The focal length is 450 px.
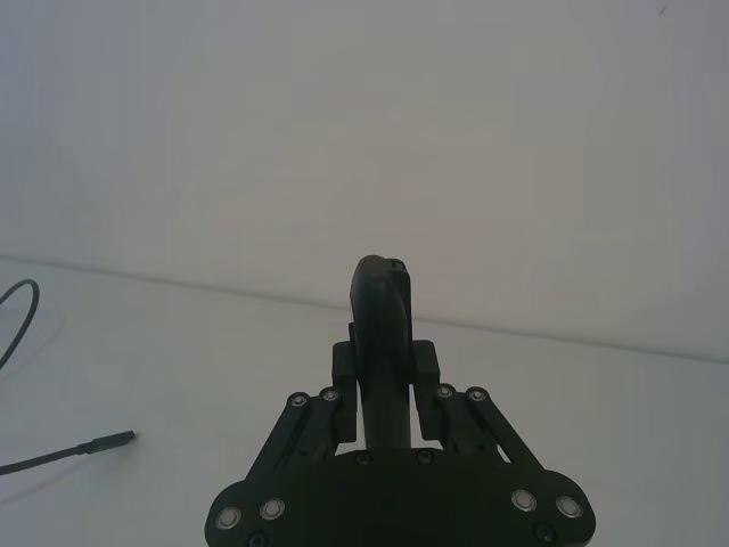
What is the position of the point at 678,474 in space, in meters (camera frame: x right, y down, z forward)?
(0.251, 0.162, 0.357)

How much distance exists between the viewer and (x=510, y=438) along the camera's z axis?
131 mm

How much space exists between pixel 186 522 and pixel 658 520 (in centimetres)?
34.1

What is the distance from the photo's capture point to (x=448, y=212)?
46.1 cm

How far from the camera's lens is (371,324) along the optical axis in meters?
0.156

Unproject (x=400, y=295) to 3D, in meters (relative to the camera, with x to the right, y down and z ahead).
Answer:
(0.012, 0.008, 0.159)

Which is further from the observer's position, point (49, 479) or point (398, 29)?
point (398, 29)

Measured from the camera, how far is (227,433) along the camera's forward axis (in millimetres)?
375

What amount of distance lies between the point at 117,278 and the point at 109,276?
0.013 metres

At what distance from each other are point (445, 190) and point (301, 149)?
0.157m

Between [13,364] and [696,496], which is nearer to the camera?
[696,496]

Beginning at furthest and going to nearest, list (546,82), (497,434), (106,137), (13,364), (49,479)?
(106,137), (13,364), (546,82), (49,479), (497,434)

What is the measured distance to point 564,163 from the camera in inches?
16.19

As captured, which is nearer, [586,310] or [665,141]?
[665,141]

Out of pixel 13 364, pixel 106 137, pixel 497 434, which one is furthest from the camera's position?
pixel 106 137

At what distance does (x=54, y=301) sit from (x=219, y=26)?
374 mm

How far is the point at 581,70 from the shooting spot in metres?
0.372

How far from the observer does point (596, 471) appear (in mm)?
356

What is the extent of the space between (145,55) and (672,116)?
0.509m

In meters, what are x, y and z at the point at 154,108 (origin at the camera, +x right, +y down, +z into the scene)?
(-0.235, -0.182, 0.491)

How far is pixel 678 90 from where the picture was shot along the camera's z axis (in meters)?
0.363

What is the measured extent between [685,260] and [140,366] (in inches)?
21.30

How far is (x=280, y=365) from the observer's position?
446mm
